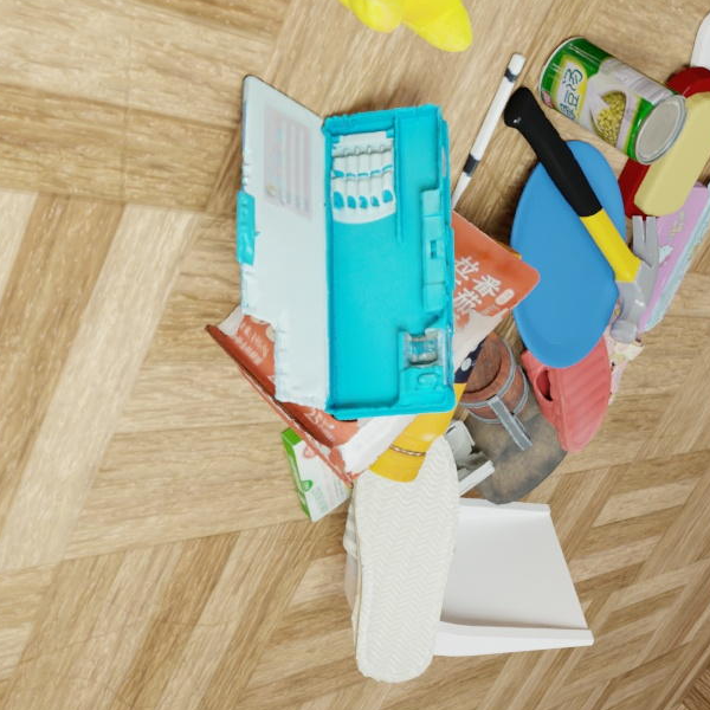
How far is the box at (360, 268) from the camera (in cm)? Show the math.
Edges: (345, 115), (345, 420)
True span across the line of sight ≈ 21.7 cm
Span in pixels = 420 - 115 = 305 px
Focal length ≈ 1090 px
Distance from the camera = focal length × true span / span in pixels = 1090 × 21.7 / 305 = 77.6 cm
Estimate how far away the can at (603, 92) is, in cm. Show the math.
Edges: (546, 60), (676, 140)
True span across the line of sight ≈ 13.3 cm
Span in pixels = √((676 - 546)² + (140 - 60)²) = 153 px
Distance from the camera = focal length × true span / span in pixels = 1090 × 13.3 / 153 = 94.8 cm
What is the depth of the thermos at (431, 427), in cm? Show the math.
Edges: (532, 281), (385, 479)
True span across the line of sight ≈ 22.5 cm
Span in pixels = √((532 - 385)² + (479 - 281)²) = 247 px
Distance from the camera = focal length × true span / span in pixels = 1090 × 22.5 / 247 = 99.3 cm
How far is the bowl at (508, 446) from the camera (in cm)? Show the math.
Edges: (486, 400), (535, 489)
True span across the line of sight ≈ 11.8 cm
Span in pixels = √((535 - 486)² + (489 - 400)²) = 102 px
Distance from the camera = focal length × true span / span in pixels = 1090 × 11.8 / 102 = 126.1 cm
